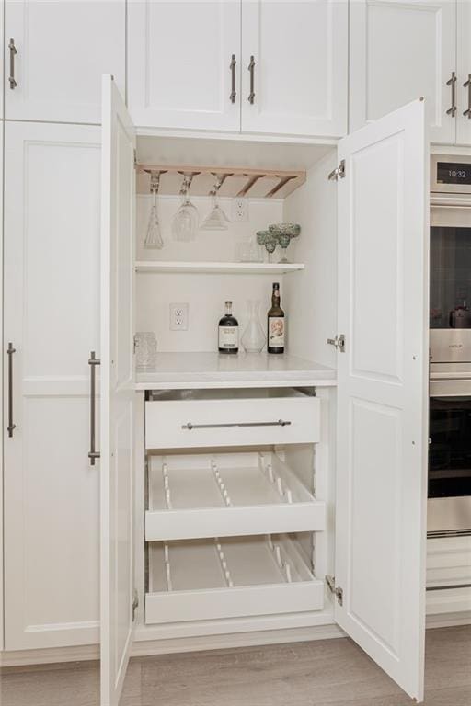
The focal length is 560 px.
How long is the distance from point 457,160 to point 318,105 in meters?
0.54

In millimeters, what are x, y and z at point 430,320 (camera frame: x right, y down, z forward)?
(692, -116, 1993)

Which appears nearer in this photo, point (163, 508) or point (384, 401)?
point (384, 401)

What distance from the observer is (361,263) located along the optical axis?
1776 mm

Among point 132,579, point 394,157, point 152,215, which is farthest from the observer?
point 152,215

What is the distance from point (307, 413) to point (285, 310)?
79 centimetres

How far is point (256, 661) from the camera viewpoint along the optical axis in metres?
1.94

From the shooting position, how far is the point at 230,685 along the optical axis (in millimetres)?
1813

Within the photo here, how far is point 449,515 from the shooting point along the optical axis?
2.05 m

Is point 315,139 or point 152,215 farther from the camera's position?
point 152,215

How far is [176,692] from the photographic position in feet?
5.82

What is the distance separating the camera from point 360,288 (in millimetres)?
1793

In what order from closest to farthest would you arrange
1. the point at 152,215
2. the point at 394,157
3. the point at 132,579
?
the point at 394,157 < the point at 132,579 < the point at 152,215

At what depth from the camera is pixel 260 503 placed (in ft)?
6.93

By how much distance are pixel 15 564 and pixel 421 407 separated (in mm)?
1352

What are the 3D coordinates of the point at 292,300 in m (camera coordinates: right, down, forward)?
(0.26, -0.24, 2.54)

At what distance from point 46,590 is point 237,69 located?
1.82 metres

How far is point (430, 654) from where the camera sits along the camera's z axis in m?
2.01

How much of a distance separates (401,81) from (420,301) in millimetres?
937

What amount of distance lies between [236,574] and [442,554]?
77 centimetres

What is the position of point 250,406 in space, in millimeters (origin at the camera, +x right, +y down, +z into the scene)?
(53, 188, 1972)

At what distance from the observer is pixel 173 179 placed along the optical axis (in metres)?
2.33
